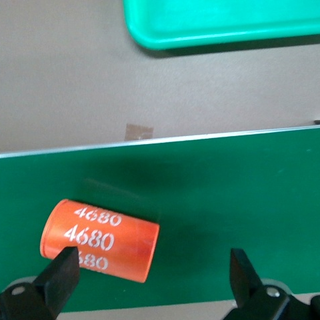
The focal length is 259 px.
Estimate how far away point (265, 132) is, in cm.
20.8
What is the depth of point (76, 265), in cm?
14.7
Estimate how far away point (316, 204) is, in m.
0.217
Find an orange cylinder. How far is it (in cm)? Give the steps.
Position in the image: (100, 240)
Endpoints: (45, 225), (153, 253)
Apparent size = sqrt((153 - 45)^2 + (253 - 225)^2) = 112 px
Real size: about 8.4 cm
Distance = focal length * real size / apparent size = 259 * 8.4 / 112 = 19.4 cm
